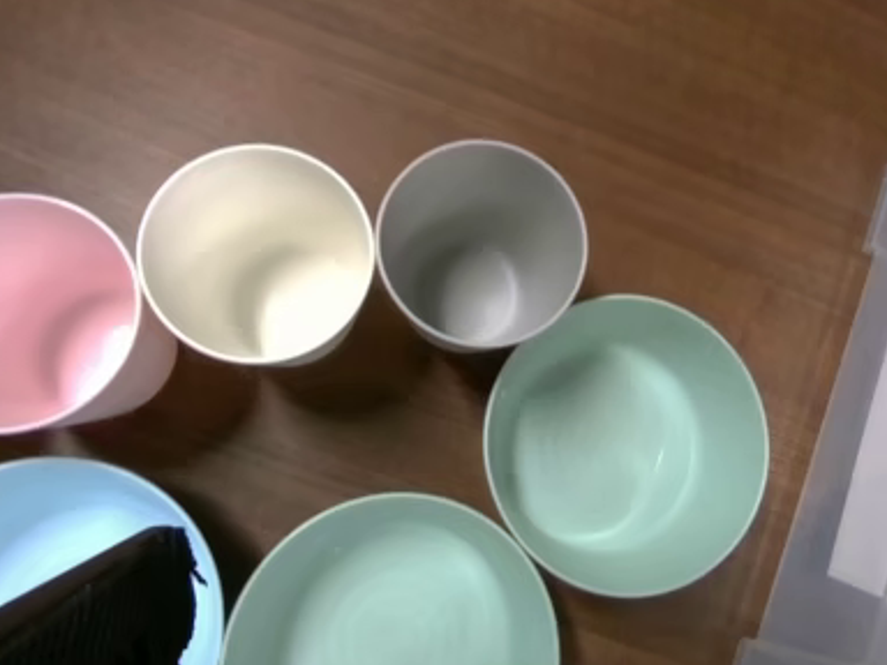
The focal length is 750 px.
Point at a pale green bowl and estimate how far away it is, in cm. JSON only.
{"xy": [396, 619], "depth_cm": 31.0}
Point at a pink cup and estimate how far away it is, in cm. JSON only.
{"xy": [19, 342], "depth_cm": 28.8}
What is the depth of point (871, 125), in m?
0.415
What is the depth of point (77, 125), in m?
0.334
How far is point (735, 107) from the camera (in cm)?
40.1
